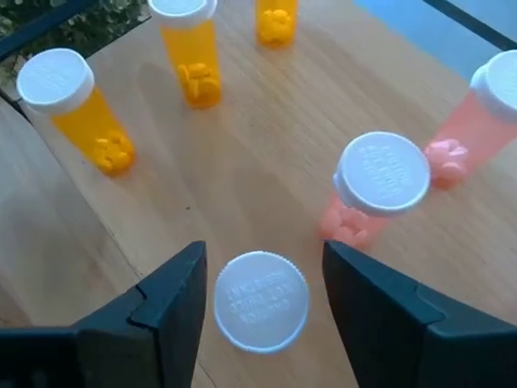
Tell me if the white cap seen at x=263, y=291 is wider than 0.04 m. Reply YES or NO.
NO
